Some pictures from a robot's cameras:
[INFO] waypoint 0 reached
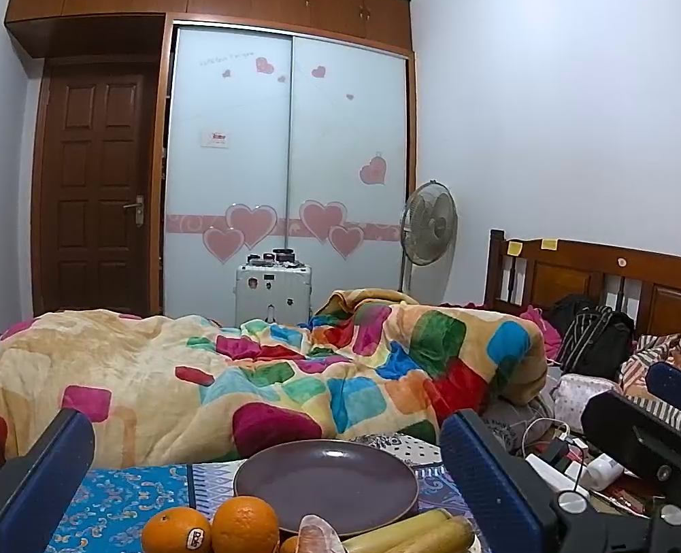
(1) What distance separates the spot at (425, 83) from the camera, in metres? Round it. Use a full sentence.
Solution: Measured from the camera, the spot at (425, 83) is 2.4 m away.
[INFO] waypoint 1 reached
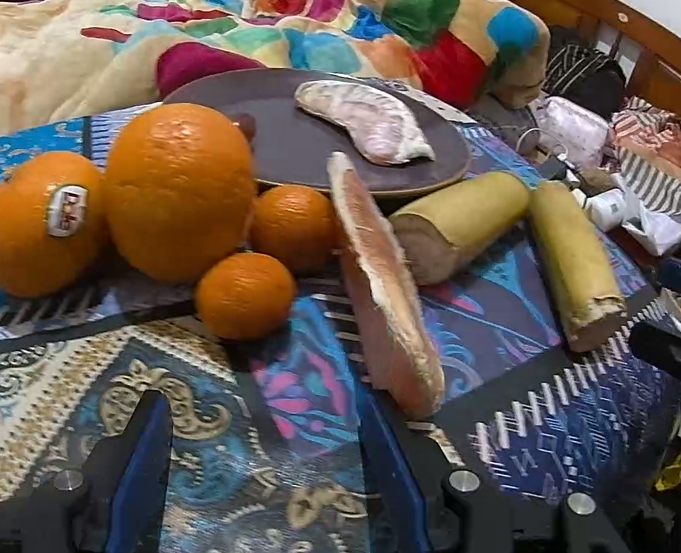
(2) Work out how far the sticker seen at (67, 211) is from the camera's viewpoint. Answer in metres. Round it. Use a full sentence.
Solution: From the viewpoint of this photo, the sticker seen at (67, 211) is 0.1 m away.
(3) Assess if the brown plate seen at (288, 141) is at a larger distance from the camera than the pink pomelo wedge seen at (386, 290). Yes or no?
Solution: yes
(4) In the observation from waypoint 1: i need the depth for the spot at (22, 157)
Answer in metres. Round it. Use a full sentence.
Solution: The camera is separated from the spot at (22, 157) by 0.2 m.
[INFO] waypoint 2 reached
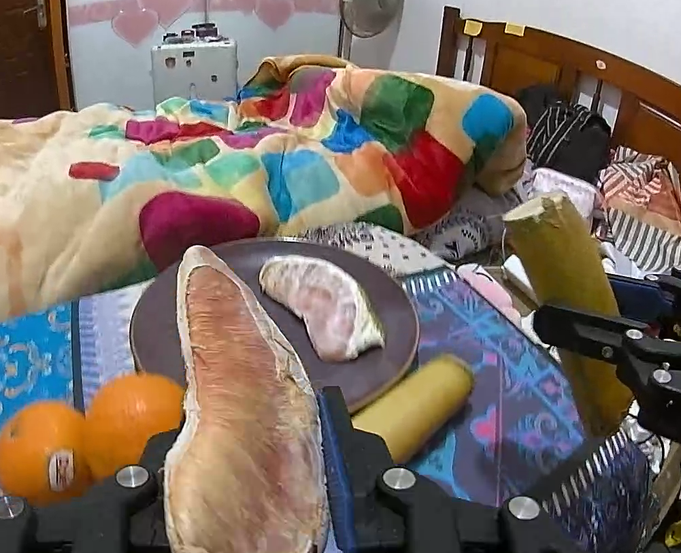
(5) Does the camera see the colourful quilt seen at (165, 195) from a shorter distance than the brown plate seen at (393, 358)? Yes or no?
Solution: no
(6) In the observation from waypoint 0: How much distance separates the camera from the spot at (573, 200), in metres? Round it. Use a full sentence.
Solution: Along the camera's viewing axis, the spot at (573, 200) is 1.5 m out.
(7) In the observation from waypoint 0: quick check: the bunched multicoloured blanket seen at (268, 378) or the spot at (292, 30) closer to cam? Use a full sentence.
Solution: Between the bunched multicoloured blanket seen at (268, 378) and the spot at (292, 30), the one that comes first in depth is the bunched multicoloured blanket seen at (268, 378).
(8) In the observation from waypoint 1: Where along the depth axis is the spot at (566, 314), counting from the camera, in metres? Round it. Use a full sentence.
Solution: The distance from the camera to the spot at (566, 314) is 0.2 m.
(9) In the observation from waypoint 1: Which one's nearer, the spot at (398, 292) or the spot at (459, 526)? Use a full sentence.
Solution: Between the spot at (398, 292) and the spot at (459, 526), the one closer to the camera is the spot at (459, 526).
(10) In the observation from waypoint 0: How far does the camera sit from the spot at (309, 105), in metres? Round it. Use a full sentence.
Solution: Seen from the camera, the spot at (309, 105) lies at a depth of 2.3 m.
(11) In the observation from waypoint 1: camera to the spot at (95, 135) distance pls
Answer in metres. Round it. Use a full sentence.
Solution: The picture puts the spot at (95, 135) at a depth of 0.2 m.
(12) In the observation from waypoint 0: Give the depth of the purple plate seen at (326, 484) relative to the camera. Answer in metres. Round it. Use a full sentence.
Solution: The purple plate seen at (326, 484) has a depth from the camera of 0.4 m.
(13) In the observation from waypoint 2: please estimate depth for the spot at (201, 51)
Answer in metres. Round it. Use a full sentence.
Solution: The z-distance from the camera to the spot at (201, 51) is 1.5 m.
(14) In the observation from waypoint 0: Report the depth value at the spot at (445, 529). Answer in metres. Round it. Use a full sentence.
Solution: The scene depth at the spot at (445, 529) is 0.3 m.
